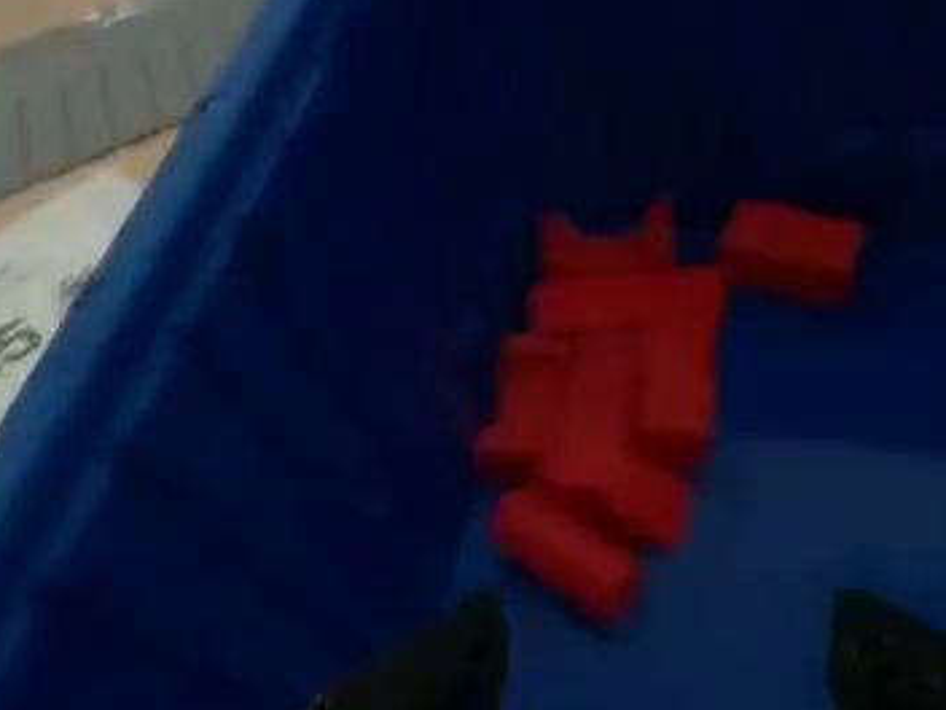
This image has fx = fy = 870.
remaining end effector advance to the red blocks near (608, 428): 25.3 cm
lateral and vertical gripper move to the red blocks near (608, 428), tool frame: 0.4 cm left, then 5.1 cm down
